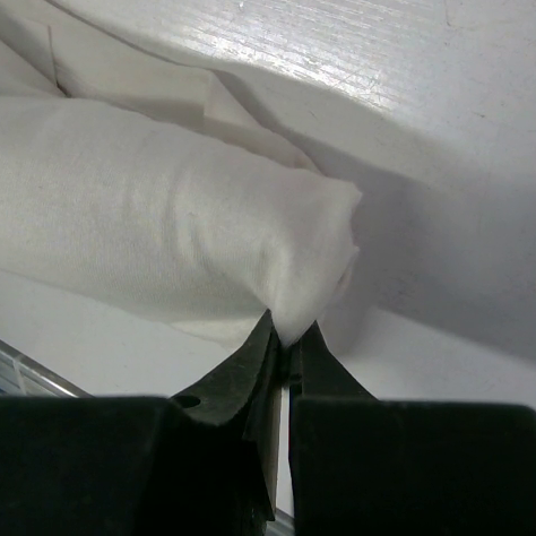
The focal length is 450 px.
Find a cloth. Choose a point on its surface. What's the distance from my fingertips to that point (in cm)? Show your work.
Where the fingertips would meet: at (290, 317), depth ≈ 14.9 cm
Cloth: at (130, 210), depth ≈ 13.3 cm
Ahead = object depth - fingertip depth = 13.3 - 14.9 = -1.6 cm
Right of the fingertips ≈ -4.7 cm
Down from the fingertips ≈ -3.4 cm
Straight-line distance = √(ahead² + right² + down²) = √((-1.6)² + (-4.7)² + (-3.4)²) = 6.0 cm
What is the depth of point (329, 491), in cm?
2.9
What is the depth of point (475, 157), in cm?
12.0
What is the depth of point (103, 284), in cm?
14.7
